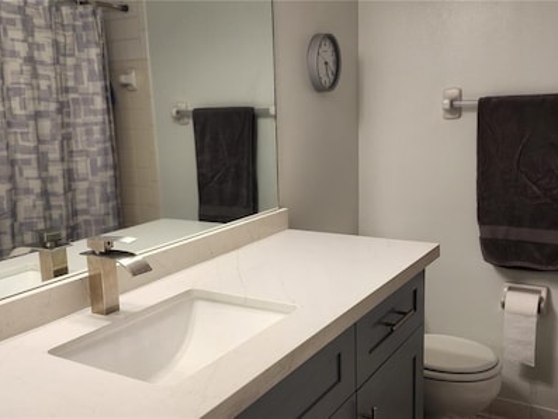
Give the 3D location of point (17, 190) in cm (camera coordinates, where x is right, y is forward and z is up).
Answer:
(-60, 138, 4)

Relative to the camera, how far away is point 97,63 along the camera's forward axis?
1601mm

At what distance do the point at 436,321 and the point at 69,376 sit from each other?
201 centimetres

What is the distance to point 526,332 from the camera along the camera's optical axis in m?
2.42

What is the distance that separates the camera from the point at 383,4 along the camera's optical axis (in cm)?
256

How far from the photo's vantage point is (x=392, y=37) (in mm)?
2568

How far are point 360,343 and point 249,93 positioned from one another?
102 centimetres

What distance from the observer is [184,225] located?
5.95 feet

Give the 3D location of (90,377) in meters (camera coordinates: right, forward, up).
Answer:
(-0.31, 1.00, -0.28)

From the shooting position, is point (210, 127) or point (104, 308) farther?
point (210, 127)

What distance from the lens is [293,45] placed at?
2188mm

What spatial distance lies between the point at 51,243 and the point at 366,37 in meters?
1.76

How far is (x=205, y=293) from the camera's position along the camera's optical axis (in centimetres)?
149

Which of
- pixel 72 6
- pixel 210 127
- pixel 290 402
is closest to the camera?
pixel 290 402

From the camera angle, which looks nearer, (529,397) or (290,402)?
(290,402)

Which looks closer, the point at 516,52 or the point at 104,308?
the point at 104,308

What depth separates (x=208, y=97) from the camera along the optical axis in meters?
1.98

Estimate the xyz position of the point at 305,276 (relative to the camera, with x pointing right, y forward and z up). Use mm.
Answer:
(68, 1565, -171)

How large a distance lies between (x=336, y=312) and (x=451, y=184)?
4.71ft

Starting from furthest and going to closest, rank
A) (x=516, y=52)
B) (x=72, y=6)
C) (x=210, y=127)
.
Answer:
(x=516, y=52) > (x=210, y=127) > (x=72, y=6)

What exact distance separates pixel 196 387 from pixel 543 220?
1.78 m

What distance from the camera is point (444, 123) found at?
2527mm

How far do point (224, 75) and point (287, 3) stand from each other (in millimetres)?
359
